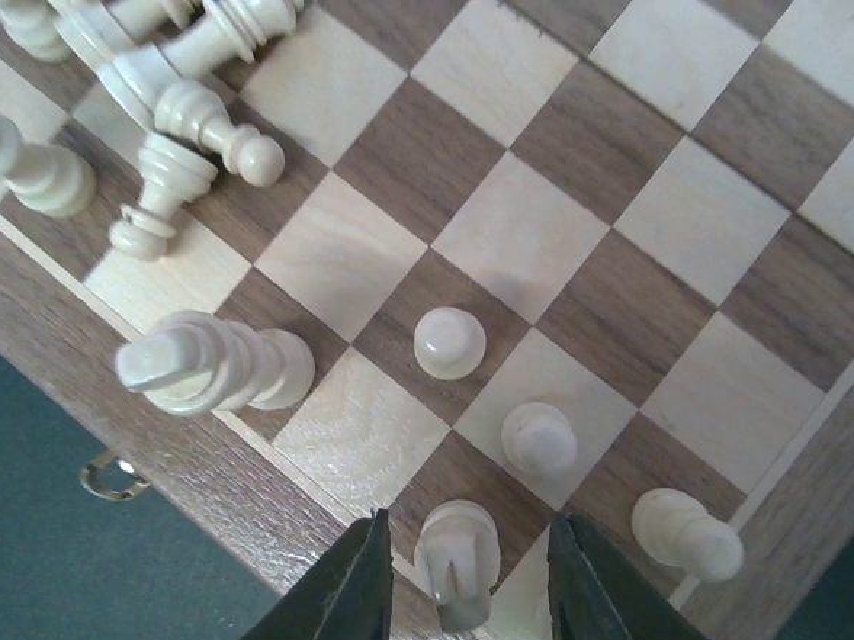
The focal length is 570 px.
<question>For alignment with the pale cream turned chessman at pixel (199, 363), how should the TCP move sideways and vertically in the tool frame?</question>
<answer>Left: 4.0 centimeters, up: 3.4 centimeters</answer>
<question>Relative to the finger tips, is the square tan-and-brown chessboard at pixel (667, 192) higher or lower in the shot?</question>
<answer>Higher</answer>
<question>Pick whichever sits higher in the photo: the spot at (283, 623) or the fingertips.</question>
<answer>The fingertips</answer>
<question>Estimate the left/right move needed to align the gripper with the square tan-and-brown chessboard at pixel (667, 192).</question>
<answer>Right: 4.6 centimeters</answer>
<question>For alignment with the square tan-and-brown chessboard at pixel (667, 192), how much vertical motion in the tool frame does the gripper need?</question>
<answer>Up: 4.7 centimeters</answer>
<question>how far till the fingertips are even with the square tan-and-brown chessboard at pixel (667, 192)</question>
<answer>Approximately 6.4 centimeters</answer>
